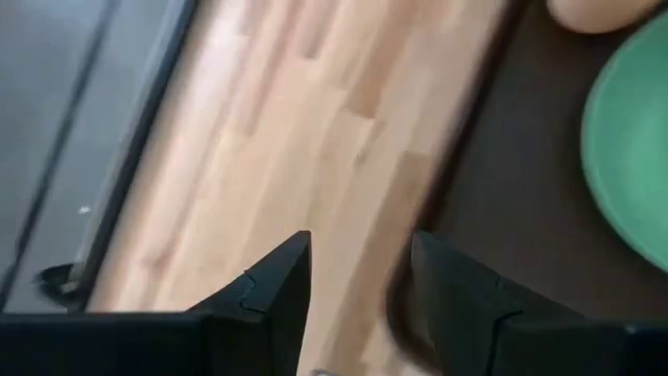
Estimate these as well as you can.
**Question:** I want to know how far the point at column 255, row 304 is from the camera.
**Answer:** 2.5 inches

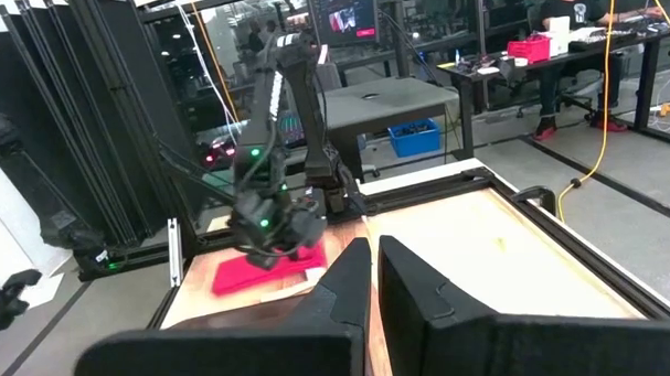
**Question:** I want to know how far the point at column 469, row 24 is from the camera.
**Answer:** 126.6 inches

